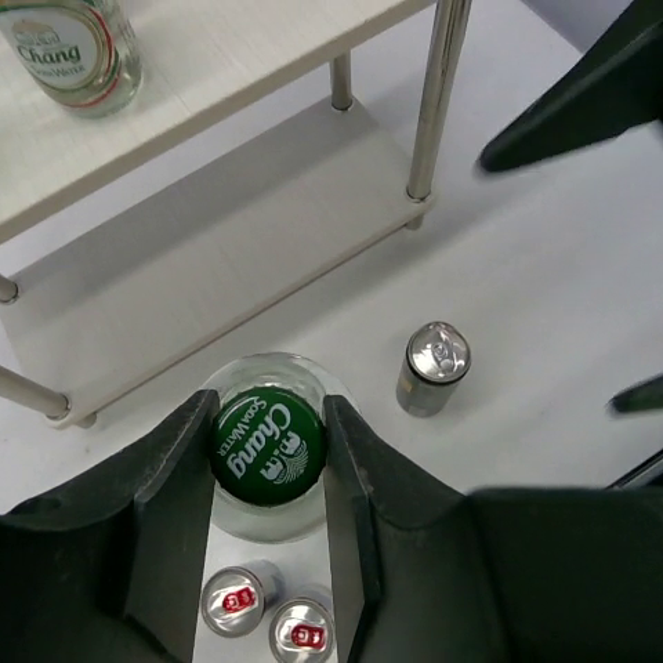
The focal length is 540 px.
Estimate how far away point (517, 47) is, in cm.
76.5
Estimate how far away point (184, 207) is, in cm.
64.2
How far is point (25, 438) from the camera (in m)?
0.63
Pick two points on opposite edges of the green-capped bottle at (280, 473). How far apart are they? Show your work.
Actual span ≈ 5.7 cm
Edge pixels: (274, 352), (284, 540)
Apparent span = sqrt((284 - 274)^2 + (540 - 352)^2) = 188 px
